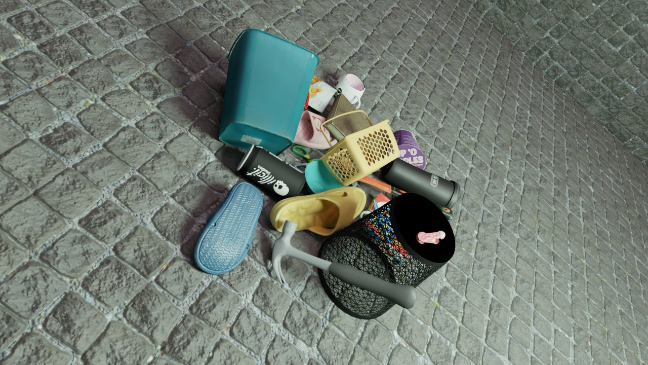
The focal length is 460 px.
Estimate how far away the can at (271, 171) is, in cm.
107.3
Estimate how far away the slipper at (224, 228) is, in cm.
94.8
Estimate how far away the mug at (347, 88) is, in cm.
143.4
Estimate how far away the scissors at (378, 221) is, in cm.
117.7
